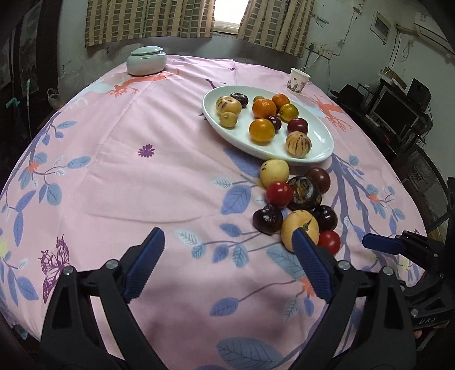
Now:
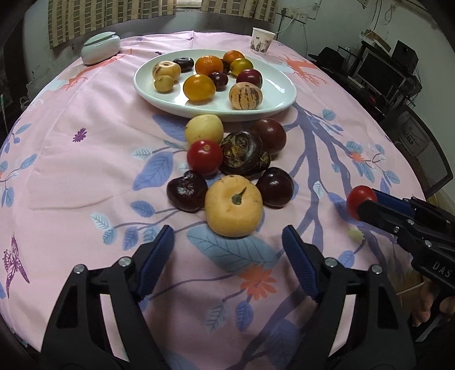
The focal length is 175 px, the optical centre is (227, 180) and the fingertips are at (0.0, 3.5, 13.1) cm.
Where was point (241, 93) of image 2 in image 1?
[298, 143]
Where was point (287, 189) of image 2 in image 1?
[334, 222]
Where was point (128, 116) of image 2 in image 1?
[198, 144]
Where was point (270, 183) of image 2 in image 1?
[325, 217]
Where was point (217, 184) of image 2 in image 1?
[292, 216]
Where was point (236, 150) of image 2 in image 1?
[300, 191]
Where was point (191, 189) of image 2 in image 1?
[275, 218]
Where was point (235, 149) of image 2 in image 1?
[299, 190]
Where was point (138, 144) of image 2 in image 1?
[216, 174]
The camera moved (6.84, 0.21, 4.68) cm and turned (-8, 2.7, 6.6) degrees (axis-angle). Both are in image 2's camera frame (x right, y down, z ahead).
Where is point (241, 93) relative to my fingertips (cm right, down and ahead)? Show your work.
Match in image 1: (298, 143)
Lens distortion: too large to triangulate
Depth ≈ 18.9 cm
Right of the camera ≈ 1.7 cm
Down from the camera ≈ -10.3 cm
From the fingertips = (right, down, depth) - fingertips = (1.7, -10.3, 18.9) - (0.0, 3.5, 13.1) = (1.7, -13.8, 5.8) cm
Between the fingers? no
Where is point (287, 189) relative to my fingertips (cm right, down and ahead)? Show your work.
Match in image 1: (334, 222)
Lens distortion: too large to triangulate
Depth ≈ 13.7 cm
Right of the camera ≈ 4.9 cm
Down from the camera ≈ 0.7 cm
From the fingertips = (right, down, depth) - fingertips = (4.9, 0.7, 13.7) - (0.0, 3.5, 13.1) = (4.9, -2.8, 0.6) cm
Between the fingers? no
